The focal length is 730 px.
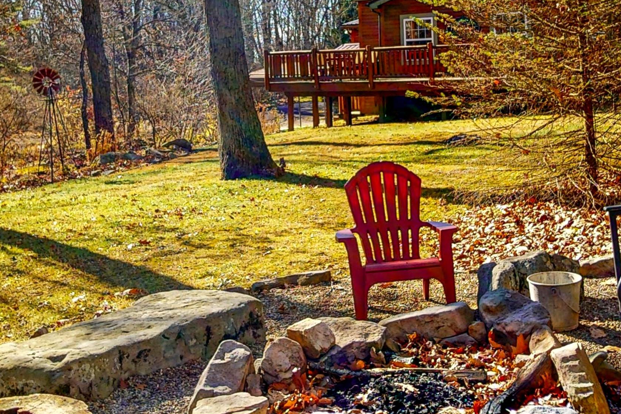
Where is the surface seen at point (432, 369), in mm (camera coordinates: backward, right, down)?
(-3642, 608, 778)

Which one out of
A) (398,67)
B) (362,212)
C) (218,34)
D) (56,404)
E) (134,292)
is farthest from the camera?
(398,67)

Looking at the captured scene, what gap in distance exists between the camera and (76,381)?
376cm

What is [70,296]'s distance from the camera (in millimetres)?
5654

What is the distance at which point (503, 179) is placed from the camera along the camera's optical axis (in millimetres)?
7147

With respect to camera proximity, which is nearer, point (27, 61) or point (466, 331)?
point (466, 331)

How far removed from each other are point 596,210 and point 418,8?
50.2 ft

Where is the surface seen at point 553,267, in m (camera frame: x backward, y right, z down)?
(-4.53, 1.54, 0.38)

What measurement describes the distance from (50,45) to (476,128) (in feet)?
59.6

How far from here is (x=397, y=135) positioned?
14.4 meters

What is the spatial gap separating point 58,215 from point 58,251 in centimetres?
178

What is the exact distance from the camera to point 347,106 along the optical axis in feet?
64.0

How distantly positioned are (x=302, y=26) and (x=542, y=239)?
31.0m

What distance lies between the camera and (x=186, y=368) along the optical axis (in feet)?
13.5

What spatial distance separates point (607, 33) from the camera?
625cm

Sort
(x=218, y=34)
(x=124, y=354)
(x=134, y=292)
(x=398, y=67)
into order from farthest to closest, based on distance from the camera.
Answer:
(x=398, y=67)
(x=218, y=34)
(x=134, y=292)
(x=124, y=354)

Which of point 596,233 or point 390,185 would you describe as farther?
point 596,233

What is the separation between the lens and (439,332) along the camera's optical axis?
4.01 metres

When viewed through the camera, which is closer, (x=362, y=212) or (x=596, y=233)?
(x=362, y=212)

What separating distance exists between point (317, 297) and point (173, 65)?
62.3ft

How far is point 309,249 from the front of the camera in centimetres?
651

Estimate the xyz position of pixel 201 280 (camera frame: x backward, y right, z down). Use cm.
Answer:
(-591, -81, 54)

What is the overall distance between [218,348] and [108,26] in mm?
20707
